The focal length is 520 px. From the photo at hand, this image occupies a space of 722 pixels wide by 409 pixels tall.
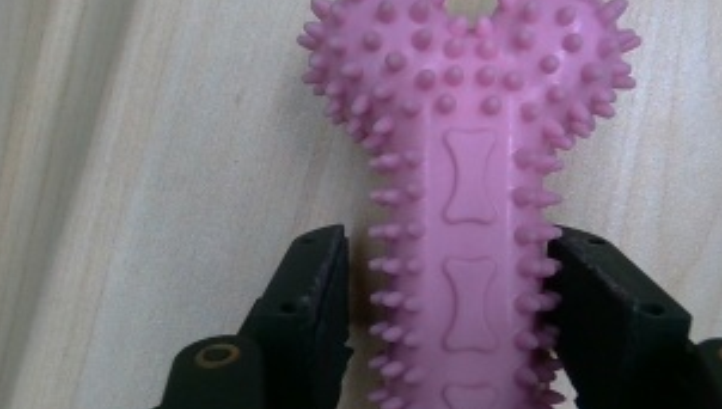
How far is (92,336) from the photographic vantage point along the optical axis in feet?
0.386

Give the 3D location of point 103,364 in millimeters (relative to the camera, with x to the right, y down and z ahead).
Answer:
(-56, 35, 117)

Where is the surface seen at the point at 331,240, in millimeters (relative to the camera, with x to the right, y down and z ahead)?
(-5, 6, 90)

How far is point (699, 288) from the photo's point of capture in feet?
0.347

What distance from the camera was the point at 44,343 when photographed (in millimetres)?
118

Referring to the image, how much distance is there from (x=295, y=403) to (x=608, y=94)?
6.3 cm

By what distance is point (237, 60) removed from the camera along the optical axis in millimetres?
119

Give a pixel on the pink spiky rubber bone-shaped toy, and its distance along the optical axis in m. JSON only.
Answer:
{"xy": [472, 245], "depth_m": 0.073}

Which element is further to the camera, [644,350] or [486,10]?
[486,10]

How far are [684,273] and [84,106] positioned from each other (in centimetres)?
13.7

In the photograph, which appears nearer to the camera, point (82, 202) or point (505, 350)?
point (505, 350)

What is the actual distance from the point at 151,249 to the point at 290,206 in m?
0.032

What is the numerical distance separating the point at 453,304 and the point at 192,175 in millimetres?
71

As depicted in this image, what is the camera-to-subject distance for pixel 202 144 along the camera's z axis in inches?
4.66

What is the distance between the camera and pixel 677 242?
0.107m

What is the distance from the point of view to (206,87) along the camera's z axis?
0.119 meters

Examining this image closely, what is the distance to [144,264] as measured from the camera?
0.118m
